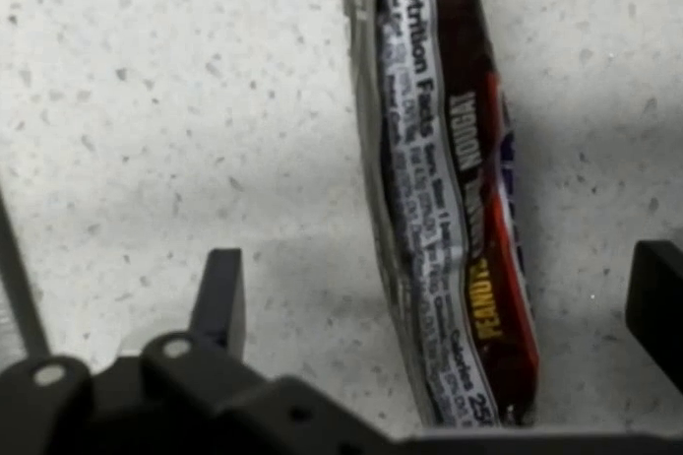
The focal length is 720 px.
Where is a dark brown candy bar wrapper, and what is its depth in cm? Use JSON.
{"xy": [433, 120], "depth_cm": 14.3}
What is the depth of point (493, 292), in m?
0.160
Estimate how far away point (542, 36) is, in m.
0.162
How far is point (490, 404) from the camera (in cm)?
16.1
